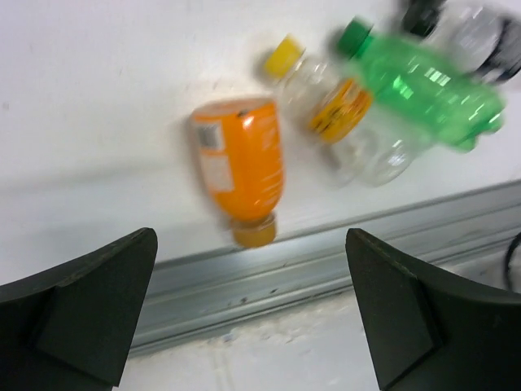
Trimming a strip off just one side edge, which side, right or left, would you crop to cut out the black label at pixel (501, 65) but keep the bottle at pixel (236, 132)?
right
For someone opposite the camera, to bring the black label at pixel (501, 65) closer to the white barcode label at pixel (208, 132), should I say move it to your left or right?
right
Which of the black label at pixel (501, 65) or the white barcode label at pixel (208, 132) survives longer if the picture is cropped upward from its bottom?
the black label
